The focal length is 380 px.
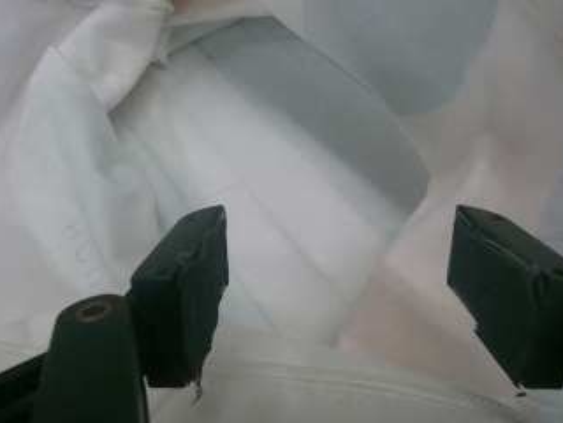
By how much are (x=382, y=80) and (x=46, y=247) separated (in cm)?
17.3

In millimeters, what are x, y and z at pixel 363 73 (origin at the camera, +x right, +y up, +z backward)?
(40, 68, -185)

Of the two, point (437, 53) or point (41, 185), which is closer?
point (437, 53)

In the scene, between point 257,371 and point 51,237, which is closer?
point 257,371

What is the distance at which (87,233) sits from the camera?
0.176 meters

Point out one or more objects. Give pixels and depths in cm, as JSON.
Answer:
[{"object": "white cloth bag", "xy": [111, 168], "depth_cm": 18.6}]

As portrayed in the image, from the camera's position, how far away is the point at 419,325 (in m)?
0.125

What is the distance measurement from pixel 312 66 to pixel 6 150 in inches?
6.77

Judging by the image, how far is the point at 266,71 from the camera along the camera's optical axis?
244 mm

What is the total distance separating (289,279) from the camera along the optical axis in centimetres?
18.6

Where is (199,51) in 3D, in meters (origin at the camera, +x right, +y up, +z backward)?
(-0.054, 0.107, -0.260)

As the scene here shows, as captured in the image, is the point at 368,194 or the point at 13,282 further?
the point at 368,194

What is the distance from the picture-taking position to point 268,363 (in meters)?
0.097

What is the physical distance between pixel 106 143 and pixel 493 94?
6.94 inches

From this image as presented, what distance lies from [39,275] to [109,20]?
5.54 inches

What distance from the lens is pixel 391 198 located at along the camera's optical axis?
0.195 meters

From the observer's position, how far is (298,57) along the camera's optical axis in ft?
0.798

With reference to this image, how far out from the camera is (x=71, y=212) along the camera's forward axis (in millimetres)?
180
